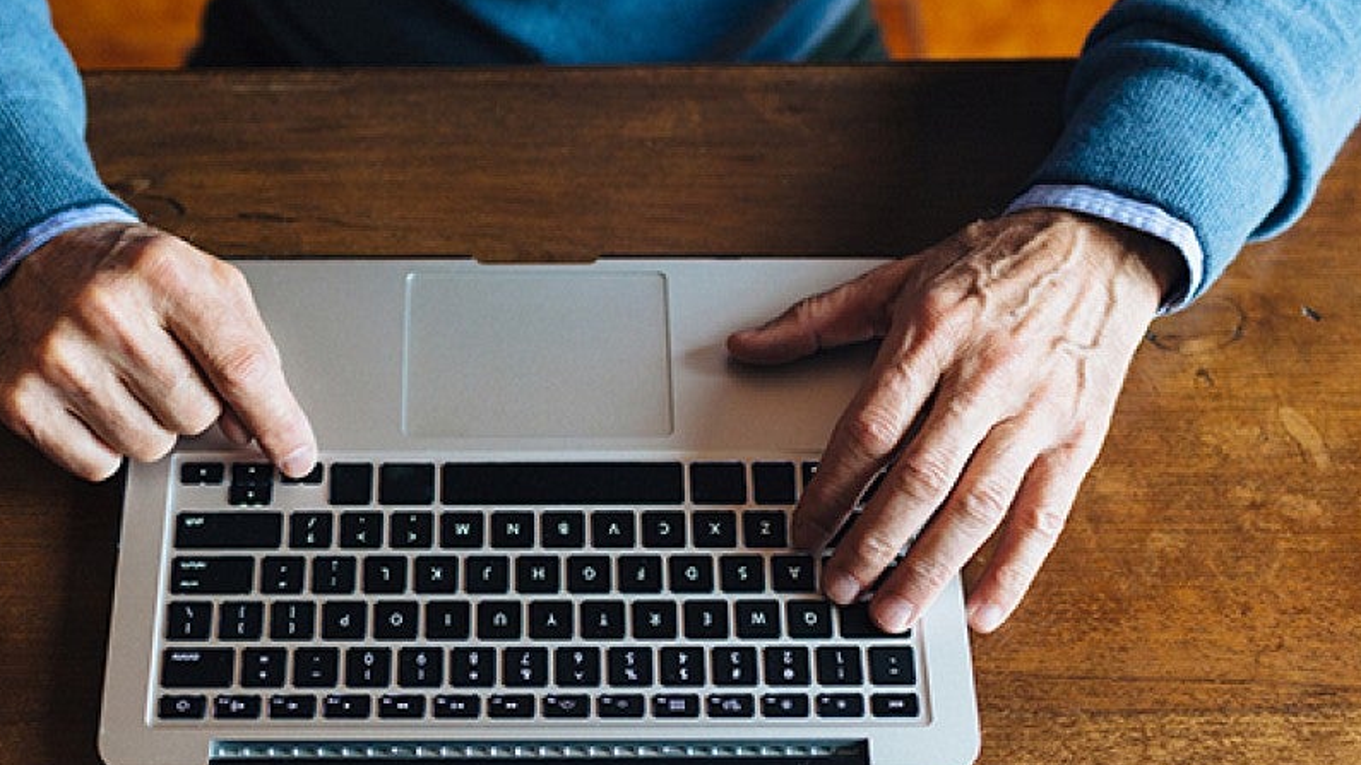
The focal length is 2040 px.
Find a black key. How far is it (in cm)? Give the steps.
Position in the image: (564, 485)
Edge pixels: (442, 485), (682, 485)
Size in the image = 682 - 442 = 240 px
Physical size ≈ 9.0 cm
Distance from the camera = focal length × physical size / size in the image = 2040 × 9.0 / 240 = 76.5 cm
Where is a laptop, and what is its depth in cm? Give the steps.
Position in the image: (523, 651)
Edge pixels: (112, 630), (964, 671)
Size in the image = √((964 - 112)² + (671 - 630)²) = 853 px
Physical size ≈ 30.4 cm
Distance from the camera = focal length × physical size / size in the image = 2040 × 30.4 / 853 = 72.7 cm
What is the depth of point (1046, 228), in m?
0.79
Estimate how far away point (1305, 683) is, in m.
0.74
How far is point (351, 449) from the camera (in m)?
0.77
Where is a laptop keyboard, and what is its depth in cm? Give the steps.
Position in the image: (507, 601)
Edge pixels: (168, 582), (908, 639)
Size in the image = √((908 - 168)² + (639 - 582)²) = 742 px
Physical size ≈ 26.8 cm
Distance from the camera = focal length × physical size / size in the image = 2040 × 26.8 / 742 = 73.7 cm
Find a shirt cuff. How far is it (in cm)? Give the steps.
Position in the image: (1132, 221)
Edge pixels: (1036, 183), (1202, 269)
Size in the image = √((1202 - 1036)² + (269 - 183)²) = 187 px
Physical size ≈ 7.1 cm
Distance from the camera = focal length × physical size / size in the image = 2040 × 7.1 / 187 = 77.5 cm
